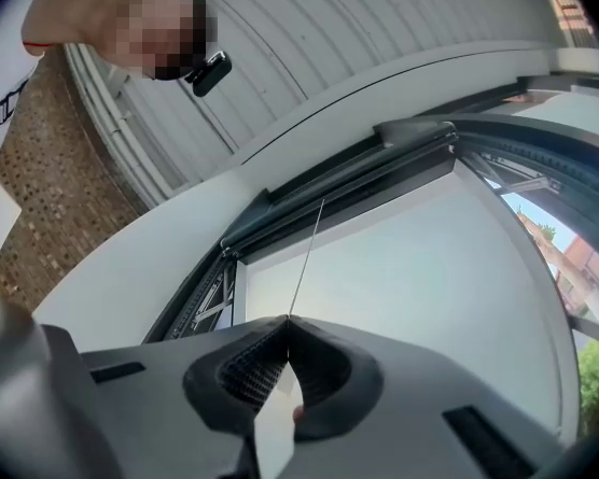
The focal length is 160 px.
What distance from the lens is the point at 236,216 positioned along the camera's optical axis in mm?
819

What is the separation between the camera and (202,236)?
584mm

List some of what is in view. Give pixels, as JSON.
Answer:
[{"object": "thin string", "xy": [306, 261]}]

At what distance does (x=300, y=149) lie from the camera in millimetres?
1004

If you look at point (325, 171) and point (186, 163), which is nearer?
point (325, 171)

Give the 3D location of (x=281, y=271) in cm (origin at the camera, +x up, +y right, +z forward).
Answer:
(-10.3, -5.6, 51.2)

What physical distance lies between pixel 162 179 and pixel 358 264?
159.1 cm

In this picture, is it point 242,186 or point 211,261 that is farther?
point 242,186

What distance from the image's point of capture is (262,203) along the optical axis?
102.7 cm

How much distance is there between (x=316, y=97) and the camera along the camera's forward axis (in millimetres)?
840

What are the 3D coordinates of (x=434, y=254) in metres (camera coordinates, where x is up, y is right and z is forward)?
(-0.035, 0.303, 0.308)

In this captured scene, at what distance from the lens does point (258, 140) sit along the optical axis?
1036 mm

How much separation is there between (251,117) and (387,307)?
1.497m

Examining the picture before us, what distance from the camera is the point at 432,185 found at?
0.372 metres

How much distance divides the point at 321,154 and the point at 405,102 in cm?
66.9

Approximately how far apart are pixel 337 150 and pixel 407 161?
0.754m

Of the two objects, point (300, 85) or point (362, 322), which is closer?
point (362, 322)

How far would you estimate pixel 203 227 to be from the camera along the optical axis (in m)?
0.601
